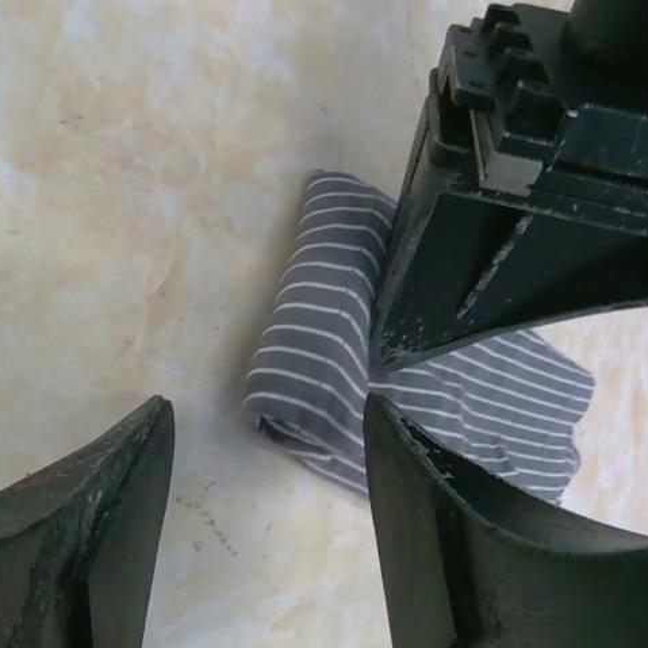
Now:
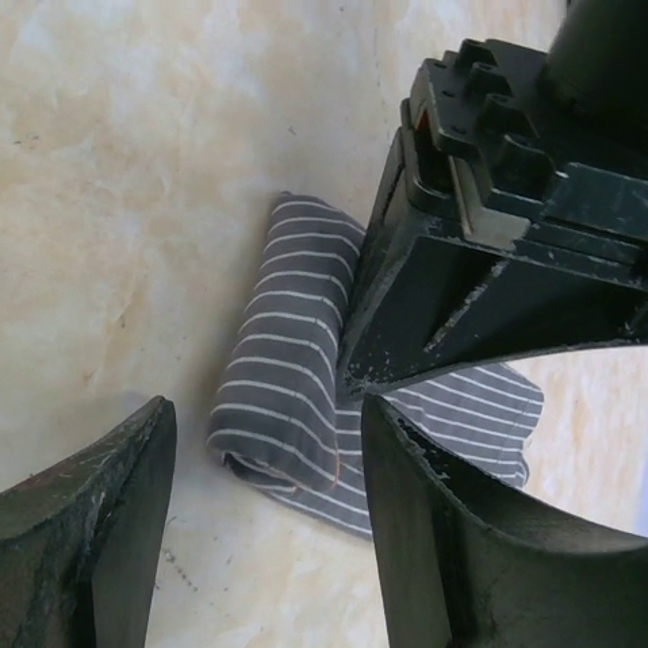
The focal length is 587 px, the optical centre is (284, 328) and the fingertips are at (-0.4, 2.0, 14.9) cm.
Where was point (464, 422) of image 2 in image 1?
[507, 404]
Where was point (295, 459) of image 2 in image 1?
[326, 423]
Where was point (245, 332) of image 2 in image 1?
[279, 302]
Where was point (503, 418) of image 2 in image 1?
[550, 402]
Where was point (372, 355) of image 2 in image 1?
[405, 322]
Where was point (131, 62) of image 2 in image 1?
[168, 47]
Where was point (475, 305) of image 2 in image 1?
[504, 265]
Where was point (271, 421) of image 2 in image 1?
[302, 385]
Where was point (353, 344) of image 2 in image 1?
[386, 311]
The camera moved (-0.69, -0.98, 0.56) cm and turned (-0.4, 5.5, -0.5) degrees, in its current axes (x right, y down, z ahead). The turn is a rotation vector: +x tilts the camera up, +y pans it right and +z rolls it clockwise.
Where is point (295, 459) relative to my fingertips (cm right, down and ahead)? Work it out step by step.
Match in image 1: (326, 423)
Lens distortion: small
With the camera's turn undone = (326, 423) rotated by (0.4, -5.5, 0.5) degrees = (269, 419)
Disparity in y = 419 - 459 = -40 px
Pixels from centre = 419 - 328 = 91 px
Depth = (focal length * move down - pixels from centre * move ahead) / disparity = (587 * (-0.98) - 91 * 0.56) / (-40) = (-575.26 - 50.96) / (-40) = -626.22 / (-40) = 15.7 cm
Right of the camera = (x - centre x) * depth / focal length = (295 - 284) * 15.7 / 587 = 0.3 cm
Down from the camera = (y - centre y) * depth / focal length = (459 - 328) * 15.7 / 587 = 3.5 cm
From the fingertips = (right, down, depth) - fingertips = (0.3, 3.5, 15.7) - (-0.4, 2.0, 14.9) = (0.7, 1.5, 0.8) cm
If I closed now, would that point be between the fingertips? maybe
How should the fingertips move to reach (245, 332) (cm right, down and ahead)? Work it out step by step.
Match in image 1: (279, 302)
Lens distortion: small
With the camera's turn undone = (279, 302) rotated by (0.4, -5.5, 0.5) degrees = (223, 297)
Disparity in y = 297 - 332 = -35 px
Pixels from centre = 297 - 328 = -31 px
Depth = (focal length * move down - pixels from centre * move ahead) / disparity = (587 * (-0.98) - (-31) * 0.56) / (-35) = (-575.26 - (-17.36)) / (-35) = -557.9 / (-35) = 15.9 cm
Right of the camera = (x - centre x) * depth / focal length = (245 - 284) * 15.9 / 587 = -1.1 cm
Down from the camera = (y - centre y) * depth / focal length = (332 - 328) * 15.9 / 587 = 0.1 cm
From the fingertips = (right, down, depth) - fingertips = (-1.1, 0.1, 15.9) - (-0.4, 2.0, 14.9) = (-0.7, -1.9, 1.0) cm
If I closed now, would that point be between the fingertips? no
